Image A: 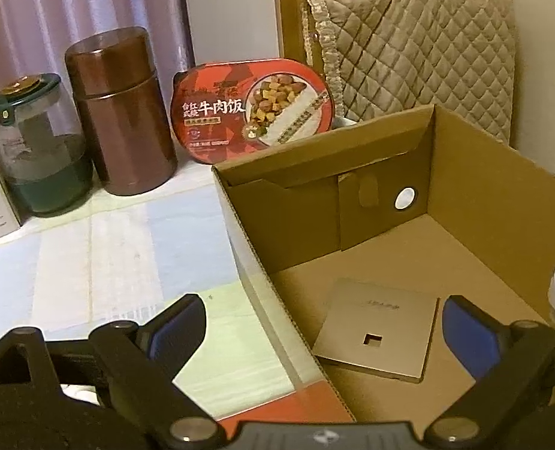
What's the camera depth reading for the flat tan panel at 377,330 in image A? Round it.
around 34 cm
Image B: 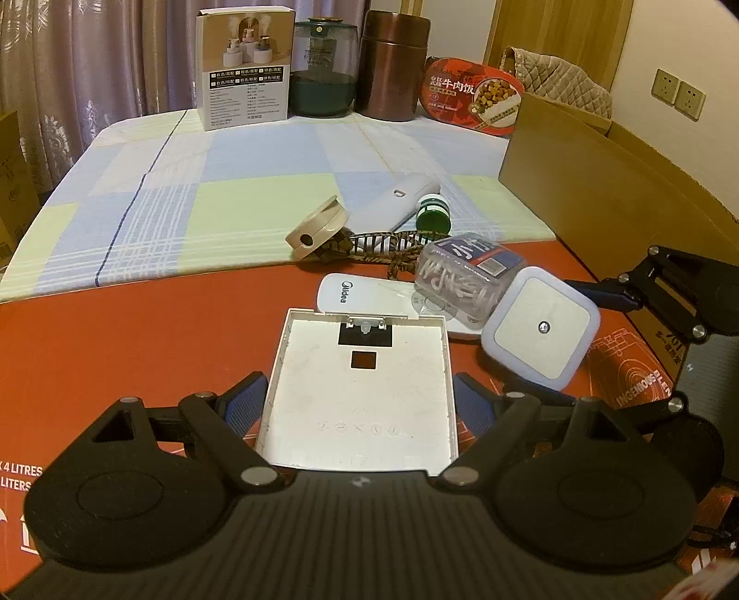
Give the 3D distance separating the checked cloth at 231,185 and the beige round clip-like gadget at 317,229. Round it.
around 15 cm
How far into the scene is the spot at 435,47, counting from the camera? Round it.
around 73 cm
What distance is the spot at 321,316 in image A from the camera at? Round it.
around 37 cm
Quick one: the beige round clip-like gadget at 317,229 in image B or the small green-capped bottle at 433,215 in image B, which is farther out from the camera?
the small green-capped bottle
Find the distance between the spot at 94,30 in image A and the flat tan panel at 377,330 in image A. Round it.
around 124 cm
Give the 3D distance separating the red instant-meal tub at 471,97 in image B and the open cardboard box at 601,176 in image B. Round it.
around 36 cm
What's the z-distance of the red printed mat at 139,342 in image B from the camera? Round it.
around 19 cm
